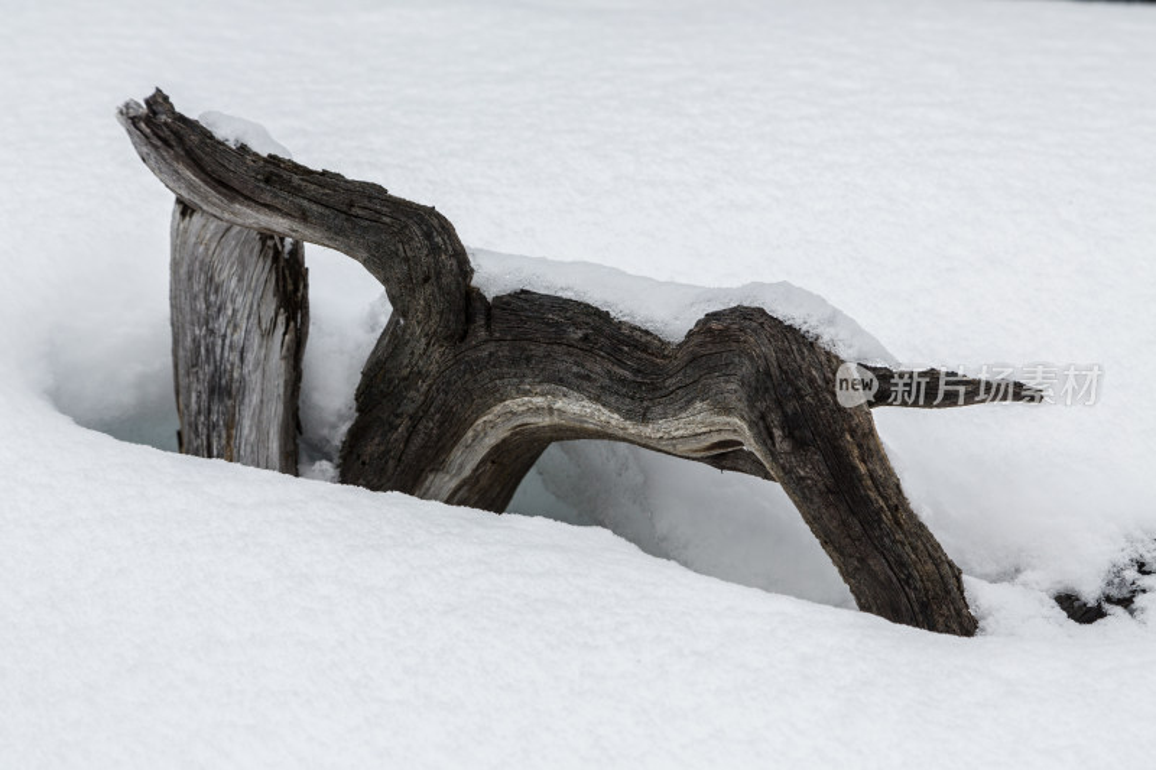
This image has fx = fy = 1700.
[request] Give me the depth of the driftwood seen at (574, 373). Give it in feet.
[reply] 6.3
